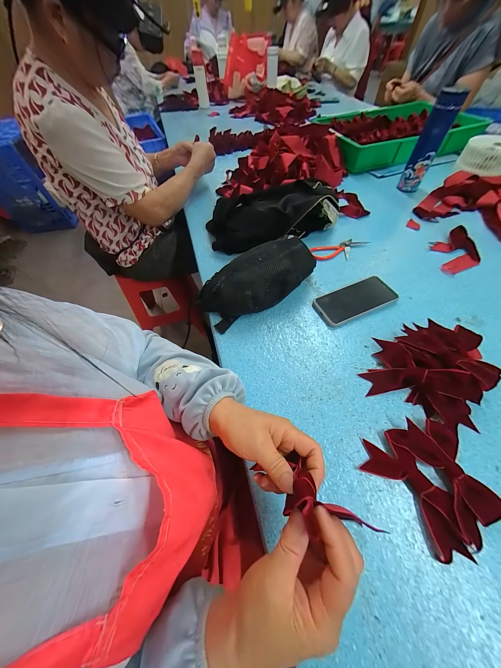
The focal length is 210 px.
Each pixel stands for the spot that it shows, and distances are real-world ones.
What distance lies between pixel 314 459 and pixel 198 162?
0.784 metres

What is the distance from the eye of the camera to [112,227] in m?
0.665

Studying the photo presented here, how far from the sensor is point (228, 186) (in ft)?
2.446

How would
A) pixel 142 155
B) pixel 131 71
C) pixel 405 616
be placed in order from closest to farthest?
pixel 405 616 < pixel 142 155 < pixel 131 71

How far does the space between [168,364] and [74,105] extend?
58.5 cm

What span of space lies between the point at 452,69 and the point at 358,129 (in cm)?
66.9

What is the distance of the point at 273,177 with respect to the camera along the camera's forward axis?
0.634 m

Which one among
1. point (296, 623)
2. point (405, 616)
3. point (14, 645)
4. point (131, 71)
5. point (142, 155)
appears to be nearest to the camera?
point (14, 645)

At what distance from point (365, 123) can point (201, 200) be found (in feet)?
2.392

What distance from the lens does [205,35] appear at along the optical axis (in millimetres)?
1694

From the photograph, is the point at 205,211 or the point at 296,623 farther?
the point at 205,211

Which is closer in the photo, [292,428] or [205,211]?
[292,428]

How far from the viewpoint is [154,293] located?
137.5cm

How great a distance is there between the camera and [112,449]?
0.195 metres

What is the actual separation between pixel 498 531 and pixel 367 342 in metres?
0.274

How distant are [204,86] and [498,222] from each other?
1615mm

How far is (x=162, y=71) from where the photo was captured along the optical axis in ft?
5.425

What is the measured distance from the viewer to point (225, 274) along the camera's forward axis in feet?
1.371

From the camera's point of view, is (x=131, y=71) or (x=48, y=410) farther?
(x=131, y=71)

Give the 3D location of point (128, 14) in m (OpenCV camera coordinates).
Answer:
(-0.239, -0.623, 0.419)

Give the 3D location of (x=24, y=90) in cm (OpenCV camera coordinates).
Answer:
(-44.3, -47.7, 42.1)

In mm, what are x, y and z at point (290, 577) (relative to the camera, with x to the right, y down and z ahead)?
(31, 188, 165)

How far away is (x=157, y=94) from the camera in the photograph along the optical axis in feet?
4.948
